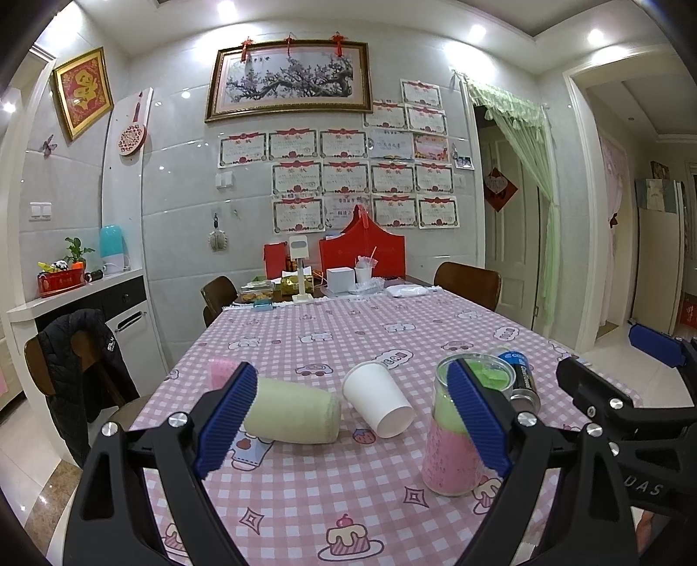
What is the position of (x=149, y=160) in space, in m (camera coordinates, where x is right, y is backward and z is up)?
(-1.203, -1.122, 0.783)

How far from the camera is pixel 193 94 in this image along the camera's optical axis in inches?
42.48

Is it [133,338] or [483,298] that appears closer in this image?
[483,298]

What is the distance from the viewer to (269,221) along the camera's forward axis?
53.68 inches

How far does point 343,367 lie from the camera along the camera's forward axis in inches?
19.10

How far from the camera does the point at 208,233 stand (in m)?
1.307

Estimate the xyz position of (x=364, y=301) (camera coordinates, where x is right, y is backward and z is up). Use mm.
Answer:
(49, -927, -35)

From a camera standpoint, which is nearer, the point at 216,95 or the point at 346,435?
the point at 346,435

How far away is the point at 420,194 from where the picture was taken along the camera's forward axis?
1.485 meters

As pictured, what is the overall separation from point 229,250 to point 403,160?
1116mm

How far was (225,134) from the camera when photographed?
1200 mm

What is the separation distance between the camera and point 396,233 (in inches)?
59.33

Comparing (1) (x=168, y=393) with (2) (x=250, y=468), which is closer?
(2) (x=250, y=468)

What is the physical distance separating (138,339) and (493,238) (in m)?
2.894

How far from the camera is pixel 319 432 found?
0.867ft

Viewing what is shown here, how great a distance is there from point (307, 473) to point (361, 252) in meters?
1.104

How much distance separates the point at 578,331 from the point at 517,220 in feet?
3.740

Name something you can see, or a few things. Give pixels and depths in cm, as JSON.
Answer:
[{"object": "checked table", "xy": [349, 500], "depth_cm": 20.5}, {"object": "pale cream tumbler", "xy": [292, 417], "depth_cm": 26.6}, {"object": "white paper cup", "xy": [378, 405], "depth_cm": 29.5}]
